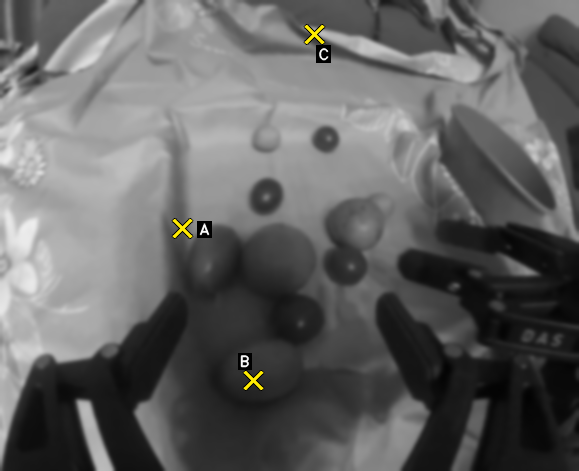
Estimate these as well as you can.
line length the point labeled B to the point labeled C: 0.564 m
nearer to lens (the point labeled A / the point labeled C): the point labeled A
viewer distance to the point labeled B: 0.115 m
